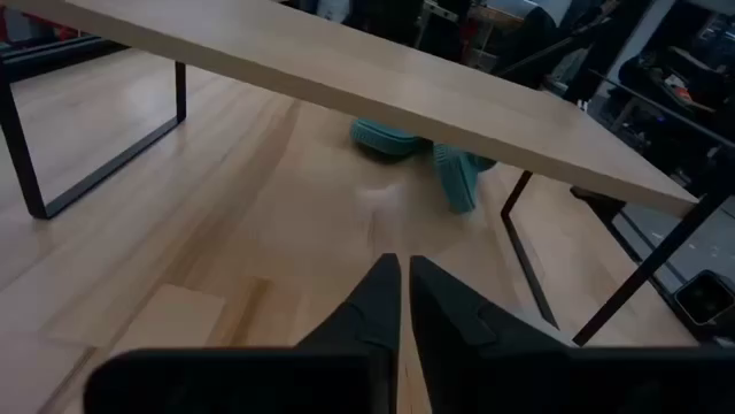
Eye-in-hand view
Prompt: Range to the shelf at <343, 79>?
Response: About 22.2 centimeters from the camera.

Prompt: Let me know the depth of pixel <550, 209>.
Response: Somewhere near 53.2 centimeters.

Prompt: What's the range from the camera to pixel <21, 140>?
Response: The camera is 23.2 centimeters from pixel <21, 140>.

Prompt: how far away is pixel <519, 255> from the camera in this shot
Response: About 40.2 centimeters from the camera.

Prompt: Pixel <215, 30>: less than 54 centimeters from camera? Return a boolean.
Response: True

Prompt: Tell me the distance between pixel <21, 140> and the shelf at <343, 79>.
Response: The distance is about 20.7 centimeters.

